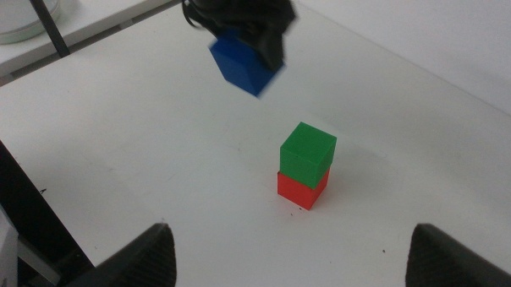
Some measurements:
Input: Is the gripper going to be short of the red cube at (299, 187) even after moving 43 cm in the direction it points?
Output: no
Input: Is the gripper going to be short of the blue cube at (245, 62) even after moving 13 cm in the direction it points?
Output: yes
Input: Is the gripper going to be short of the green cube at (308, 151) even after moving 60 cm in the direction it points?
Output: no
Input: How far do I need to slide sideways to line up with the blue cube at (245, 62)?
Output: left: 3 cm
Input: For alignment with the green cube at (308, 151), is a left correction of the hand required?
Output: no
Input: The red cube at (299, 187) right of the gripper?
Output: yes
